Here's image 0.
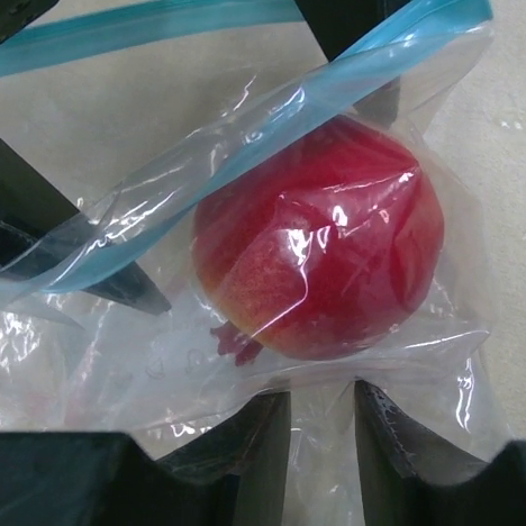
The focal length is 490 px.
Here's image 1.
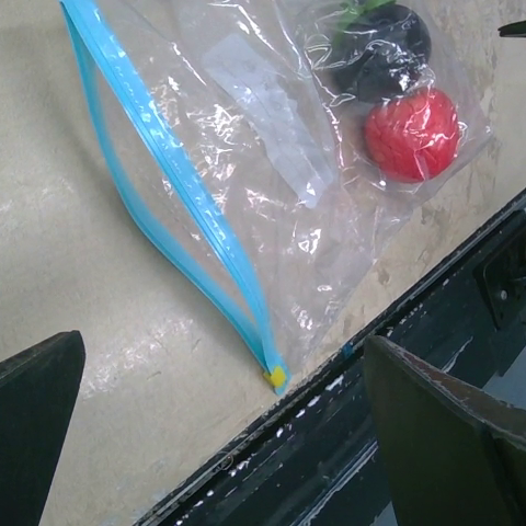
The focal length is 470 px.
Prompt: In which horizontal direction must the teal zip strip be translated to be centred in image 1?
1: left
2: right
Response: 2

